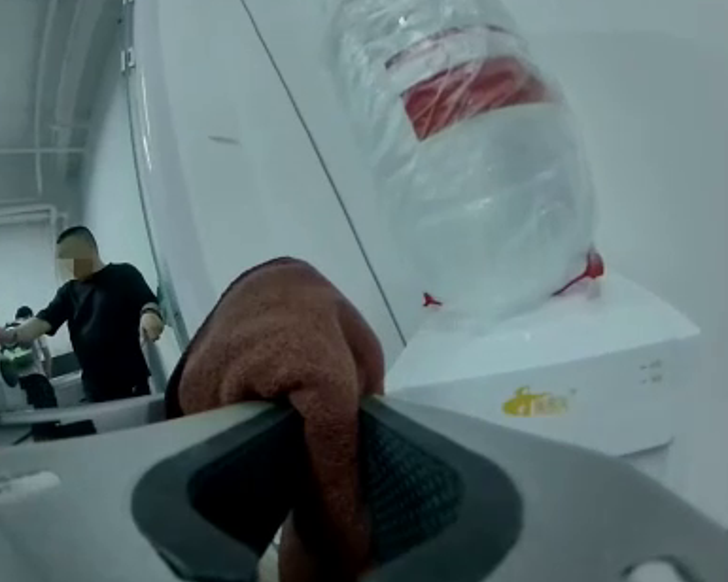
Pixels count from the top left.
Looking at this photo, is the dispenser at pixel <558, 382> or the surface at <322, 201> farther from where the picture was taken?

surface at <322, 201>

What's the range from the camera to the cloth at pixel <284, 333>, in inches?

4.0

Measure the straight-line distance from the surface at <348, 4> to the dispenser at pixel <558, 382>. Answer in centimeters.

42.5

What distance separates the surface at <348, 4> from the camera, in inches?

9.0

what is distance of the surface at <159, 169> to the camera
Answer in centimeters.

52.2

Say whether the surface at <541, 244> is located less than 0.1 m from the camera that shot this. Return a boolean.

False

